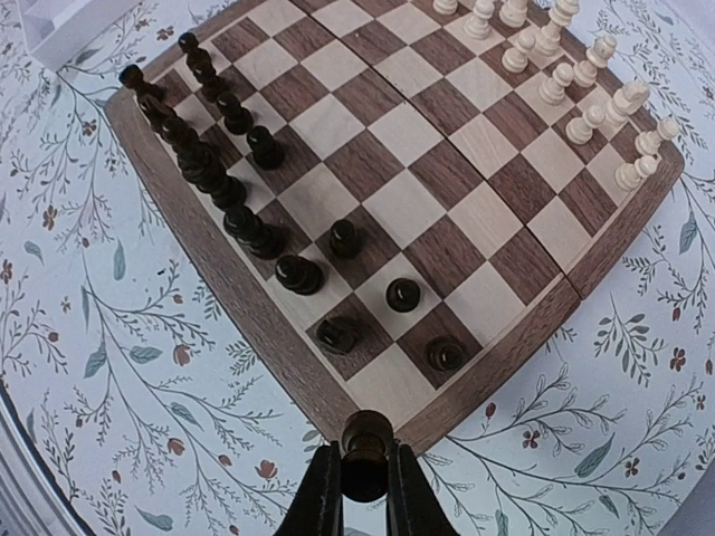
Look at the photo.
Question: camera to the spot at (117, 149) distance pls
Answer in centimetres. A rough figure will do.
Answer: ~22cm

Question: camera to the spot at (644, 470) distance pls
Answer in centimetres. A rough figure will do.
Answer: ~18cm

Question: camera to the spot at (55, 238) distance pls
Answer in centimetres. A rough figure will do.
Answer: ~21cm

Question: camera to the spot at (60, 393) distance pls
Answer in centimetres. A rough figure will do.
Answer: ~19cm

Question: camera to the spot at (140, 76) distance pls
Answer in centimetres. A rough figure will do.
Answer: ~17cm

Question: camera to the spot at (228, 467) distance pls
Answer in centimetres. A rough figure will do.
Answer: ~19cm

